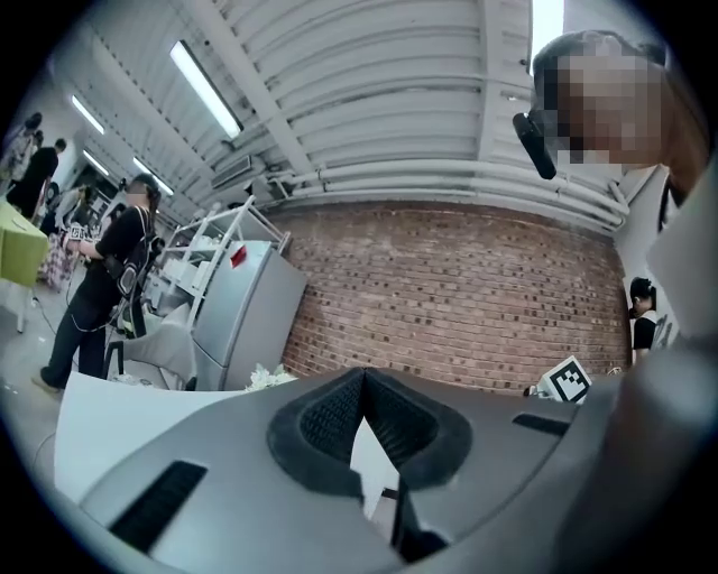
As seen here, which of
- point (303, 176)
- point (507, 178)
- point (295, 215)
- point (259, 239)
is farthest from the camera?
point (295, 215)

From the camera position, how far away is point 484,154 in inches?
42.39

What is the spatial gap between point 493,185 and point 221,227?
293.1cm

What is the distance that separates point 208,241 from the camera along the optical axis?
1.412 metres

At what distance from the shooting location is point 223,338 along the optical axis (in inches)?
33.19

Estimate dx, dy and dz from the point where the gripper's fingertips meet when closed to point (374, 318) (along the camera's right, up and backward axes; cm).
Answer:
(8.0, -21.7, -117.1)

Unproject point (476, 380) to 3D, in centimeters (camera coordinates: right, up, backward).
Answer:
(75.6, -64.7, -91.9)

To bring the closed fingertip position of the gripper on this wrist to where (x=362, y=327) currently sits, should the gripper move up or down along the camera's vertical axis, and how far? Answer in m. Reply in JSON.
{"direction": "down", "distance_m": 0.286}

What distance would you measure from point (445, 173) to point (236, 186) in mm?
2779

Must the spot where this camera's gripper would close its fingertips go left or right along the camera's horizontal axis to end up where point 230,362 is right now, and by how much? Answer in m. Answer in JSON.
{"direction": "left", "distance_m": 0.809}

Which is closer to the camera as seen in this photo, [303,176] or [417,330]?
[417,330]

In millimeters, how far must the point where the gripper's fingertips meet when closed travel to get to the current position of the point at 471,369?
1231

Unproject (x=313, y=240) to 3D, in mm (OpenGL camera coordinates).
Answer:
(-536, 474, -1785)

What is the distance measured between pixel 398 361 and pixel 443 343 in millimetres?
336

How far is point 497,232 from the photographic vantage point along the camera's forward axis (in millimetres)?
1261

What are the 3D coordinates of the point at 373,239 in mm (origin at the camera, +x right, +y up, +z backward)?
(98, 422, -1575)

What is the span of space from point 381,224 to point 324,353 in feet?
4.224

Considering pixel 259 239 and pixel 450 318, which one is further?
pixel 259 239

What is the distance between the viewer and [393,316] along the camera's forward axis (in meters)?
1.249

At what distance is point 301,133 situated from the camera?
4.812ft

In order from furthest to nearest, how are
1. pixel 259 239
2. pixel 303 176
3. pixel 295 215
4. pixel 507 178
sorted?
pixel 295 215 → pixel 259 239 → pixel 303 176 → pixel 507 178

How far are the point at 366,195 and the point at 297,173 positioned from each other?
0.906 meters

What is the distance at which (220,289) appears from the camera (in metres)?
1.006

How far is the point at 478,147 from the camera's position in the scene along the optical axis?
1.067 m

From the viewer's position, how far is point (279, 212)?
87.69 inches

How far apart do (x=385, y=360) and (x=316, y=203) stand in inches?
78.12

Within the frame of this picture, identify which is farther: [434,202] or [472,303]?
[434,202]
